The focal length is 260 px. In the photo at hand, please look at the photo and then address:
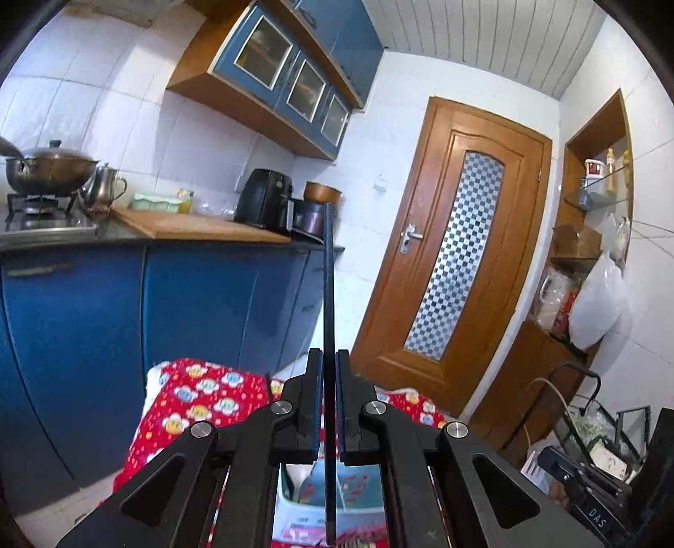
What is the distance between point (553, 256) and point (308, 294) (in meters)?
1.41

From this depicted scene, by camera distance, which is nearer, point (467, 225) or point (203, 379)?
point (203, 379)

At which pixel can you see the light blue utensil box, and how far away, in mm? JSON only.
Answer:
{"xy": [290, 510], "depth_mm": 167}

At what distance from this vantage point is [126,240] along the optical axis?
1.393 ft

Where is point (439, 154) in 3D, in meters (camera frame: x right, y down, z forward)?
(0.651, -0.808, 1.327)

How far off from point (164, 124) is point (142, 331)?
84.2 cm

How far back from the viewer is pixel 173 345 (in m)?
0.67

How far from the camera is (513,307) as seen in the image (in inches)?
50.28

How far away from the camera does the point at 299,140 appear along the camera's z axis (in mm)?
1265

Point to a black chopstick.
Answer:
[327,274]

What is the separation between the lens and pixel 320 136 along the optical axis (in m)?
1.31

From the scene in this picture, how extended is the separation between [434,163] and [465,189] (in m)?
0.24

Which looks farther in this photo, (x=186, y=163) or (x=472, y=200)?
(x=472, y=200)

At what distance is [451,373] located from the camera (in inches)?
57.55

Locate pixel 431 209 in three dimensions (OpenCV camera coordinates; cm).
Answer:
(58.9, -46.5, 139.5)

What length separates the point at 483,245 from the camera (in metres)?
1.32

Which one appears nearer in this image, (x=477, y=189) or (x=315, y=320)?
(x=477, y=189)

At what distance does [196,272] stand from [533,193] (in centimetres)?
175.2

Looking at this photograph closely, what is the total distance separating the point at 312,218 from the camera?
1.43 m
